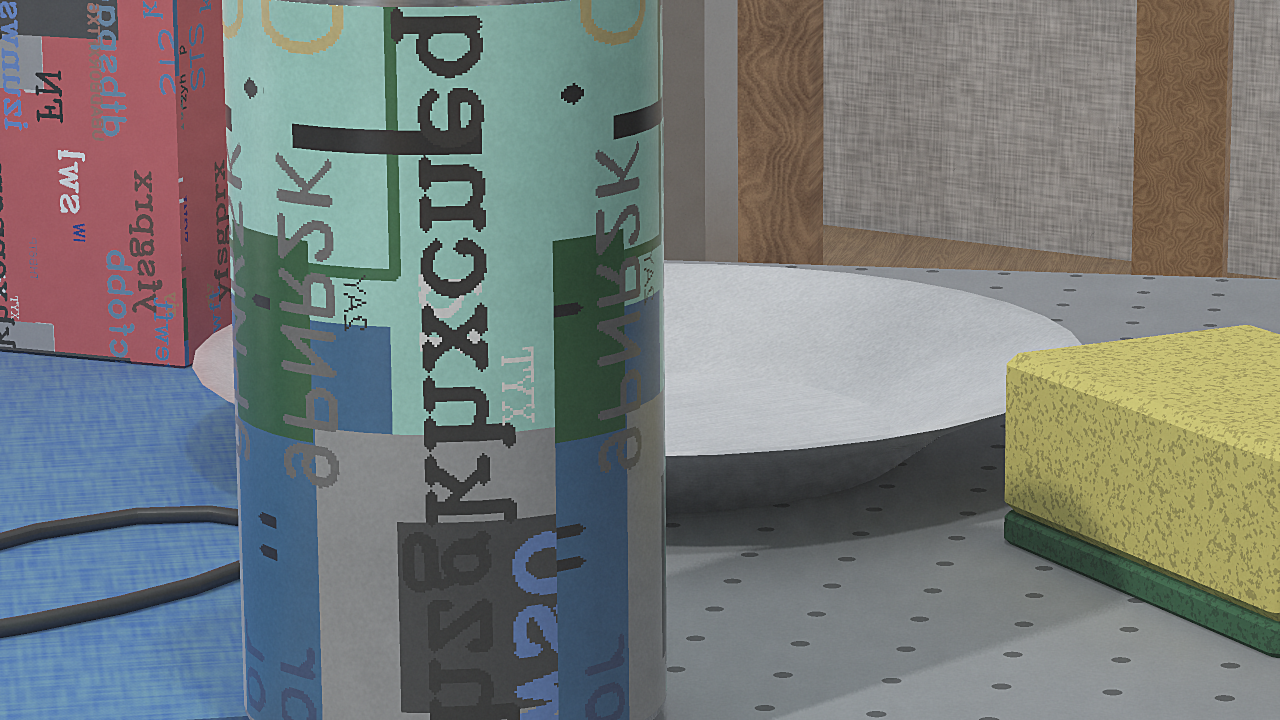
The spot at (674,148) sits 338 centimetres from the camera.
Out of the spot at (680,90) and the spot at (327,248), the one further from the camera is the spot at (680,90).
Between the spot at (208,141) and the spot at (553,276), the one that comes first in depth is the spot at (553,276).
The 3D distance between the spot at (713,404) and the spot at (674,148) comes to 259 centimetres.
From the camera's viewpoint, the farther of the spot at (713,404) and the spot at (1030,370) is the spot at (713,404).
